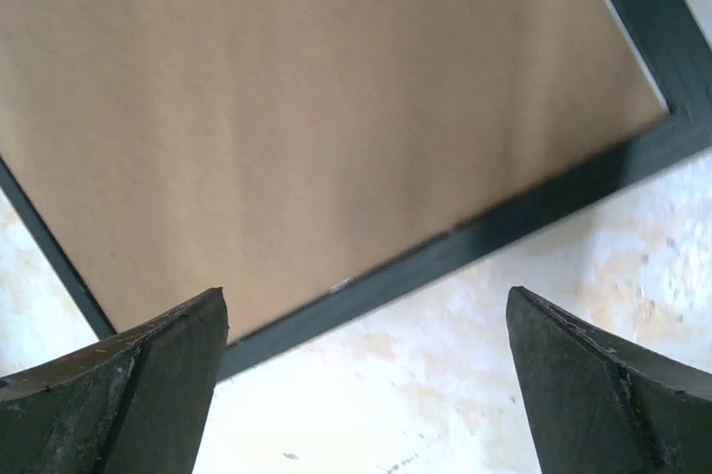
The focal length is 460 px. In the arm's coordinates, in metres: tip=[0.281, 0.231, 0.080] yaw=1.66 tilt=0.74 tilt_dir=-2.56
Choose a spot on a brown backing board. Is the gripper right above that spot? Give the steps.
Brown backing board: at (279, 119)
Where the gripper would land: (423, 250)
Error right in the image: about -0.068 m
Error up in the image: about 0.055 m
Image right, in the arm's axes = (cos(yaw), sin(yaw)) = (cos(1.66), sin(1.66)) = (-0.089, 0.996)
Image up, in the arm's axes = (-sin(yaw), cos(yaw)) = (-0.996, -0.089)
Move = error right * image right + error up * image up = -0.068 * (-0.089, 0.996) + 0.055 * (-0.996, -0.089) = (-0.049, -0.073) m
Goal = tip + move = (0.281, 0.231) + (-0.049, -0.073) = (0.232, 0.158) m
Length of the move = sqrt((-0.049)^2 + (-0.073)^2) = 0.088 m
Lined up (within 0.02 m)? 0.088 >= 0.02, so no
